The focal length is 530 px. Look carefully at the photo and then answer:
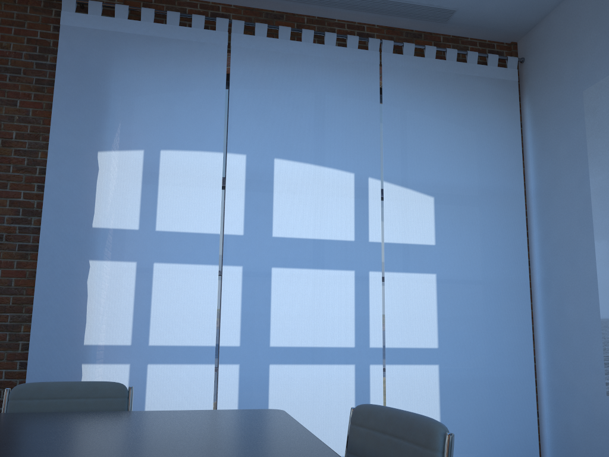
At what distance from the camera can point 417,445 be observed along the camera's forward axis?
1.48 m

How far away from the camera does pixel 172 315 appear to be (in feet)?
13.1

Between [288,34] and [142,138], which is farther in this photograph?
[288,34]

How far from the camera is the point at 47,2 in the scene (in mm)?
4242

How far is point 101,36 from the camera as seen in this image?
421cm

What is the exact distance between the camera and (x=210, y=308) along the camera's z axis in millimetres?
4053

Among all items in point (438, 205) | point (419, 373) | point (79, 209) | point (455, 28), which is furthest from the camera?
point (455, 28)

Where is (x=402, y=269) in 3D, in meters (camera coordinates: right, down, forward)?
(0.83, 0.17, 4.43)

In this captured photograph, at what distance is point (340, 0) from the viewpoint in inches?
178

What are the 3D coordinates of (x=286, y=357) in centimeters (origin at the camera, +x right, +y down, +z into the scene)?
(-14, 84, 412)

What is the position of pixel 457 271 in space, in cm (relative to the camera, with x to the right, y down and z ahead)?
(132, 18, 453)

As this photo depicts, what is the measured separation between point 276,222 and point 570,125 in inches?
100

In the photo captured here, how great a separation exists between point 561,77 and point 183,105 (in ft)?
10.4

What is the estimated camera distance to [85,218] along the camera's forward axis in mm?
3969

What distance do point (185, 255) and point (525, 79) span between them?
354 centimetres

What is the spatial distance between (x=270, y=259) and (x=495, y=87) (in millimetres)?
2690

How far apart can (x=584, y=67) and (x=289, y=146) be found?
8.00 feet

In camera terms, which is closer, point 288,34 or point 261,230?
point 261,230

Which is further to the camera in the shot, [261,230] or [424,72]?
[424,72]

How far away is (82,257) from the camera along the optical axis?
12.9 feet

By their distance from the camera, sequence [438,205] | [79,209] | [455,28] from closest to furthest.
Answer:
[79,209] < [438,205] < [455,28]

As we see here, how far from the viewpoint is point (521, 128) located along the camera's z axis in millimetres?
4987

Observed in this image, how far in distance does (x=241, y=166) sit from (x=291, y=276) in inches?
38.9
